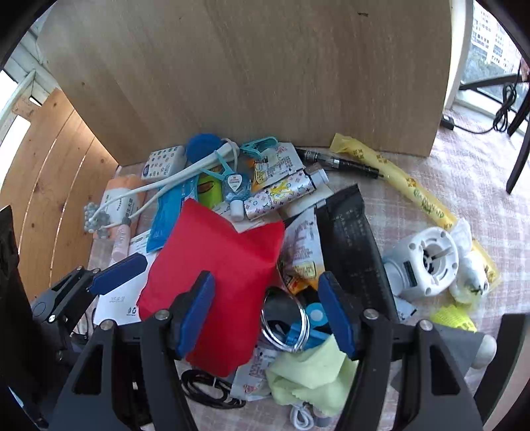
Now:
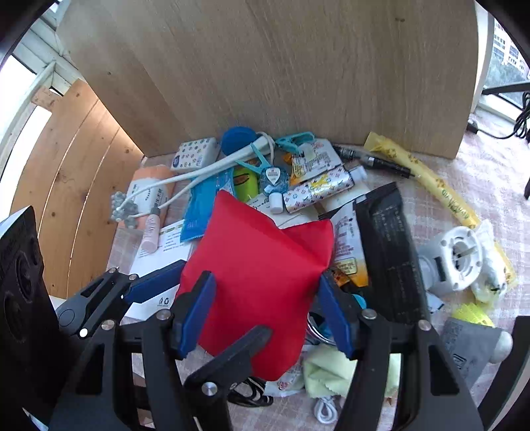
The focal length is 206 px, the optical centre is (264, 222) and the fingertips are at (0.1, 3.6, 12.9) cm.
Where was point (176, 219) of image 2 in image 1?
[146, 228]
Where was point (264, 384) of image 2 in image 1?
[230, 386]
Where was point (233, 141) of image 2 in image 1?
[198, 149]
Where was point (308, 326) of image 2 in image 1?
[263, 330]
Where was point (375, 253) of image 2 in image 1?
[334, 257]
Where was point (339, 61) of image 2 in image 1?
[299, 64]
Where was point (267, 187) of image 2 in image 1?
[228, 194]
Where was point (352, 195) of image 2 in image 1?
[314, 199]
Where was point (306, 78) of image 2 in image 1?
[267, 83]
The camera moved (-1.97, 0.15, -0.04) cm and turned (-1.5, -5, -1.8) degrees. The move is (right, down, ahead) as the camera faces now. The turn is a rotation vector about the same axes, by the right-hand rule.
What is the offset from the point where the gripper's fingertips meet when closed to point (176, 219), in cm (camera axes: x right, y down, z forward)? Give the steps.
Same point in image 1: (146, 228)
Lens distortion: too large to triangulate
Depth ≈ 28.2 cm
Right of the camera ≈ -12.9 cm
Down from the camera ≈ -0.5 cm
Offset = (right, down, depth) − fingertips = (-12.9, -0.5, 28.2) − (0.1, 3.6, 12.9) = (-13.0, -4.1, 15.3) cm
Between the fingers? no
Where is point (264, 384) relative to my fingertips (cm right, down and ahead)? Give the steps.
Same point in image 1: (230, 386)
Lens distortion: too large to triangulate
Depth ≈ 14.2 cm
Right of the camera ≈ 0.0 cm
Down from the camera ≈ 14.5 cm
Offset = (right, down, depth) − fingertips = (0.0, 14.5, 14.2) − (0.1, 3.6, 12.9) = (-0.1, 10.9, 1.3) cm
Between the fingers? no
